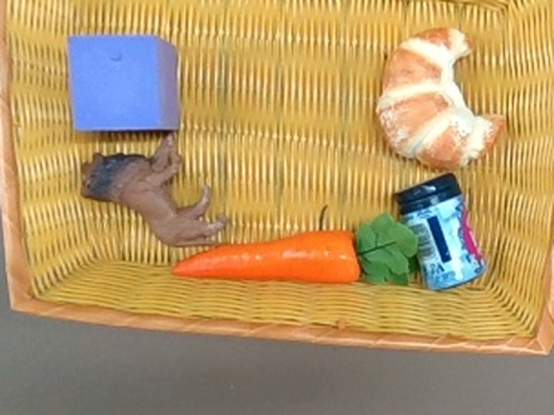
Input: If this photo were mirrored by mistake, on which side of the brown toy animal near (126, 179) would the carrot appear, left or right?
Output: left
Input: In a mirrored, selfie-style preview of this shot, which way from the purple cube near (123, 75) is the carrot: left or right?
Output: left
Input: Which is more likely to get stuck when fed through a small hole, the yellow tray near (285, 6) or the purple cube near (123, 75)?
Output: the yellow tray
